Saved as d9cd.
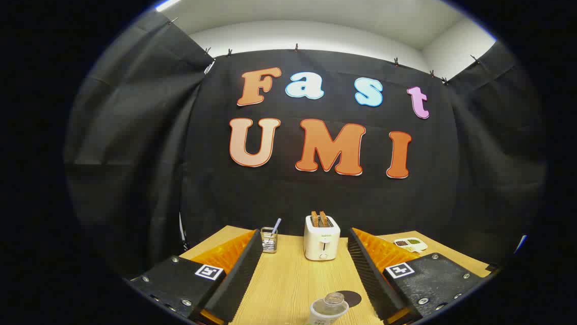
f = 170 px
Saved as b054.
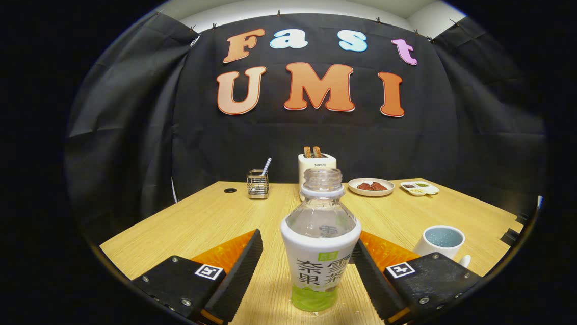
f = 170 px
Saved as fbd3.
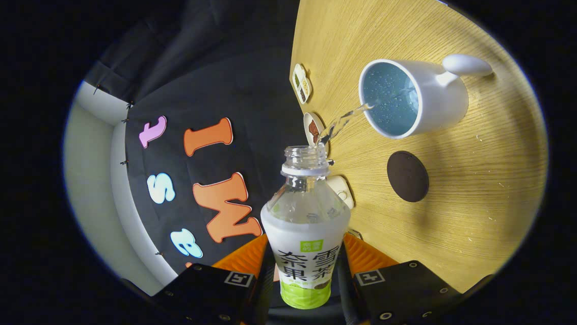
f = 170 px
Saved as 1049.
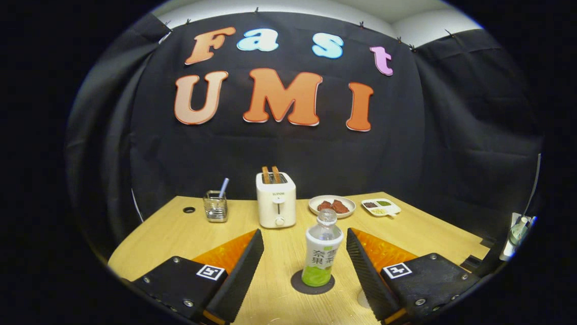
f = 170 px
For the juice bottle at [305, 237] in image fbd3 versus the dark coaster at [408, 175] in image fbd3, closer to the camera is the juice bottle.
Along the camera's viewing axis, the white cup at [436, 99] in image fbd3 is 8 centimeters out.
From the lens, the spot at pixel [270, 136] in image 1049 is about 74 centimeters away.
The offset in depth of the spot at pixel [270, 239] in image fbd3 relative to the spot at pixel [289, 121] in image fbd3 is -71 centimeters.
